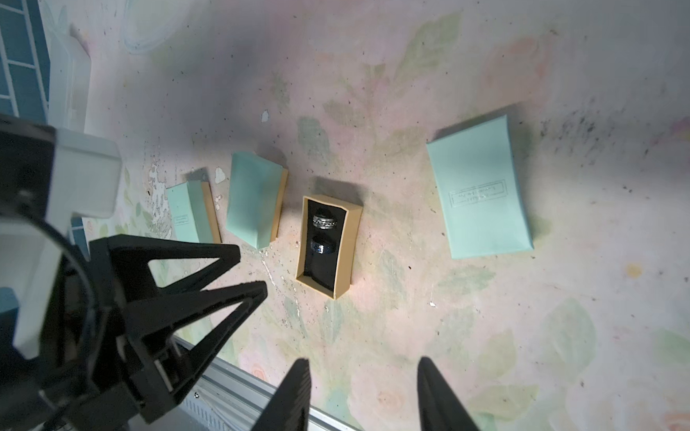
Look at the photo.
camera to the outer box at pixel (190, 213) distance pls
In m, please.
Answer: The depth is 0.320 m.
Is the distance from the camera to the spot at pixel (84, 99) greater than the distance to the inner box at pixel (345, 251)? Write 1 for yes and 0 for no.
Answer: 1
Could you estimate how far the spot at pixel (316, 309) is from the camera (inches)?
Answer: Its depth is about 11.0 in.
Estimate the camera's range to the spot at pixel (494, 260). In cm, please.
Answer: Somewhere near 18.6 cm.
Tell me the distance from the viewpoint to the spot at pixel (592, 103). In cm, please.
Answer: 14.8 cm from the camera.
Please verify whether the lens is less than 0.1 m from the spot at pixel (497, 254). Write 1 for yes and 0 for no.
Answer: 0
